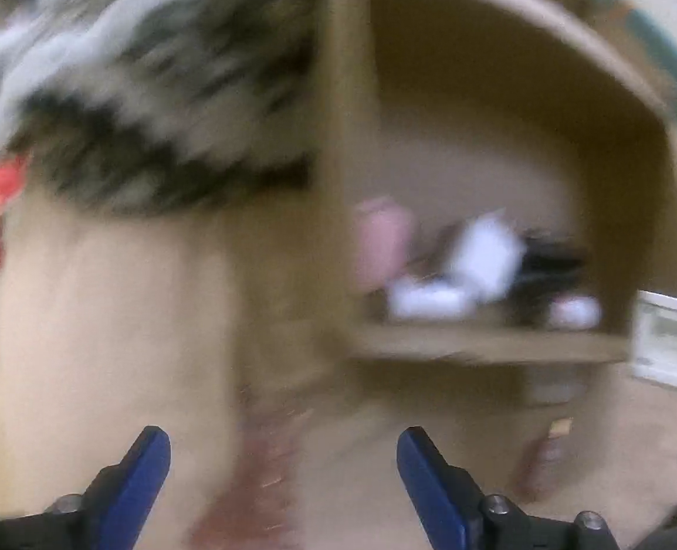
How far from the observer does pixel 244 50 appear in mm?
189

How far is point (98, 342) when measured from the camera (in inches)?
6.82

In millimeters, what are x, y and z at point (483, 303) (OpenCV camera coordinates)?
(88, 14, 206)

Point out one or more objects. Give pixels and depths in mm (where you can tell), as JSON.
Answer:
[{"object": "open cardboard box", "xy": [492, 344]}, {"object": "beige bed cover", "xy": [100, 344], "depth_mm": 173}, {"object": "reddish-brown blotch", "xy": [255, 513], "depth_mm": 157}, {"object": "furry black-and-white patterned blanket", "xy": [169, 109], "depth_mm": 165}]

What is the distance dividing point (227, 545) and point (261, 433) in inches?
2.69

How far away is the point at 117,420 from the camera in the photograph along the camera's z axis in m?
0.159

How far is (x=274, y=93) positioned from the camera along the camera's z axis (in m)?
0.203

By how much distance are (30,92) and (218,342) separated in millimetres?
199

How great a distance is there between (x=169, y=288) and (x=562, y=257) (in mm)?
273

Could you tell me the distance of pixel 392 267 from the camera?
0.657 ft

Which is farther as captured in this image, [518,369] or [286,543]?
[518,369]

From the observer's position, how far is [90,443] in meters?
0.150

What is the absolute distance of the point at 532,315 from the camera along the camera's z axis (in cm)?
22.7

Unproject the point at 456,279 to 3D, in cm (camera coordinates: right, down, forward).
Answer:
(6.9, 0.1, 20.5)

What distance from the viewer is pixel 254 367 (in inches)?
7.31

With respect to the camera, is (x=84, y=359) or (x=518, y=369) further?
(x=518, y=369)

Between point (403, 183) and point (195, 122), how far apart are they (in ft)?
0.422
